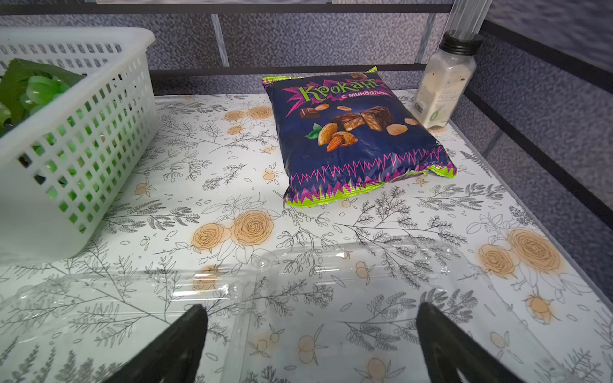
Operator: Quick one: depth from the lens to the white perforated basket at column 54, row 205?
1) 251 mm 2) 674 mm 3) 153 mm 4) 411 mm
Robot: 3
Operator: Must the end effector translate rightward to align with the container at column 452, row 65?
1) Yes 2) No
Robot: 1
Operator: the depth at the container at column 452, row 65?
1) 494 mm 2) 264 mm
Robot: 2
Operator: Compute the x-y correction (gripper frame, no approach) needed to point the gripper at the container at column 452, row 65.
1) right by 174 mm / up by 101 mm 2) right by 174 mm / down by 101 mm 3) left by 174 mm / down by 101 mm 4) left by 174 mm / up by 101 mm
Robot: 1
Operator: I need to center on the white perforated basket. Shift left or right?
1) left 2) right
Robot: 1
